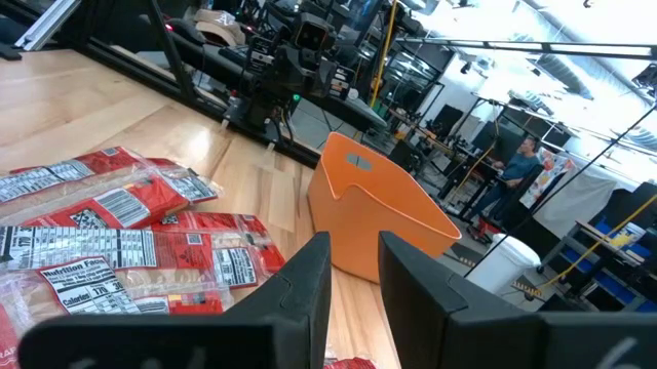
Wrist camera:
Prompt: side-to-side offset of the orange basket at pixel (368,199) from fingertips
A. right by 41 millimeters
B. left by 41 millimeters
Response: A

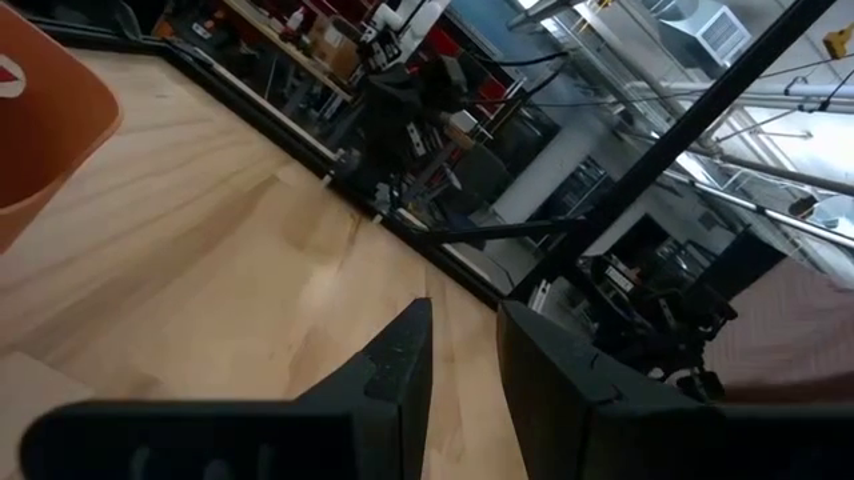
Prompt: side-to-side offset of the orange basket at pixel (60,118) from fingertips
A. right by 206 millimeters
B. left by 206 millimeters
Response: B

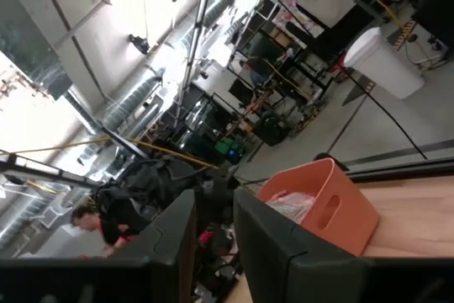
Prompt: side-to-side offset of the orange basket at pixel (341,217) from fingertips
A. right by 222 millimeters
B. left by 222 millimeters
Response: A

